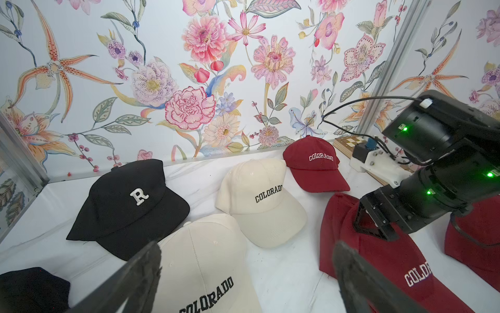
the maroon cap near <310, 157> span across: 6.0 inches
